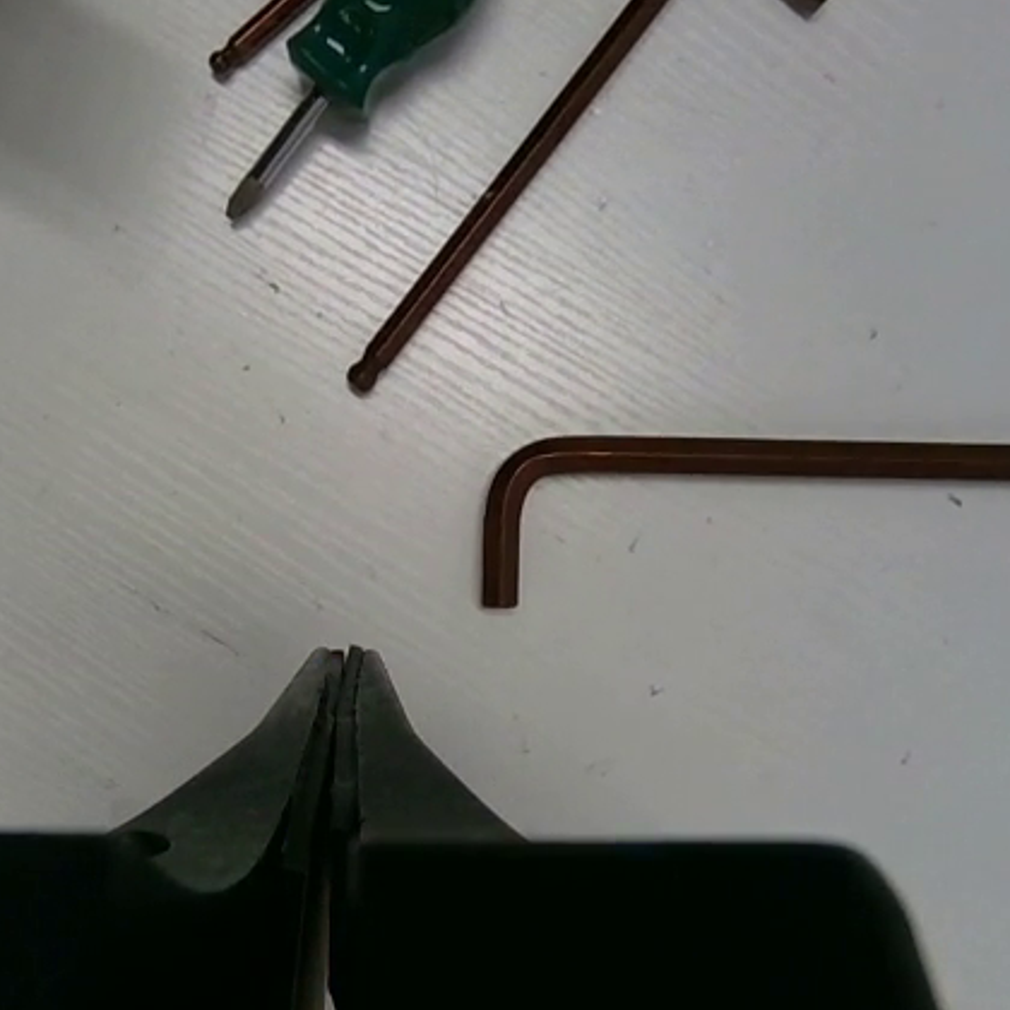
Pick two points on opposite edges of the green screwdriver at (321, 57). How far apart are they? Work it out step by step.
Real span: about 2.2 cm
Opposite edges: (299, 34), (364, 102)
Apparent span = sqrt((364 - 299)^2 + (102 - 34)^2) = 94 px
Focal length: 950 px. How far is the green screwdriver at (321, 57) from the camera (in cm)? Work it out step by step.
Depth = focal length * real span / apparent span = 950 * 2.2 / 94 = 22.2 cm
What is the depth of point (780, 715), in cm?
26.5
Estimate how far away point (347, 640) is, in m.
0.263
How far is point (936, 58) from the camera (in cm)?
24.8
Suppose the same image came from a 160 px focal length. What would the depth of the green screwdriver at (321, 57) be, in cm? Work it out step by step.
Depth = focal length * real span / apparent span = 160 * 2.2 / 94 = 3.7 cm
